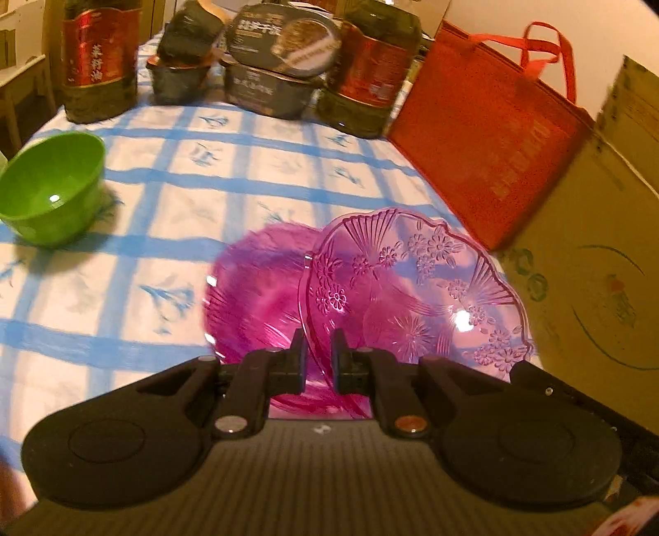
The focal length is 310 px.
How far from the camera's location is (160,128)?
42.2cm

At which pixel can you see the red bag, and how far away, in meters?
[486,128], 0.396 meters

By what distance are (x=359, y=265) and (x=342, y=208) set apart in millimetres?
207

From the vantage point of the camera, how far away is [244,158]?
0.425 meters

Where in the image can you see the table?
(157, 231)

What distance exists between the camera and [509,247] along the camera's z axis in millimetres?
439

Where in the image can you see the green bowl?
(52, 192)

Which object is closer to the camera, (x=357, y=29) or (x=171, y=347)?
(x=171, y=347)

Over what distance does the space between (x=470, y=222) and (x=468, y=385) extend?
1.485 ft

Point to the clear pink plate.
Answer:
(416, 301)

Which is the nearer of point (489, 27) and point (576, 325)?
point (576, 325)

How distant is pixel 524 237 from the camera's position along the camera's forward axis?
0.408 meters

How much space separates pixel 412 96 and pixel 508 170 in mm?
249

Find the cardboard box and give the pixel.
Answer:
(597, 264)

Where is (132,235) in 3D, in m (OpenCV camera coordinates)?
(-0.206, -0.028, 0.289)

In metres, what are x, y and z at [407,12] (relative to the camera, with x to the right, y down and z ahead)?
(0.155, -0.448, 0.403)

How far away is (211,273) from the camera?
24.1cm

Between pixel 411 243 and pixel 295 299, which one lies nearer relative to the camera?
pixel 411 243

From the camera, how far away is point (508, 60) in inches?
12.59

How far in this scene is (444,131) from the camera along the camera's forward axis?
47.3 cm

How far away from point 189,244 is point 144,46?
893 millimetres

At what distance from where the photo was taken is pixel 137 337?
0.229 meters
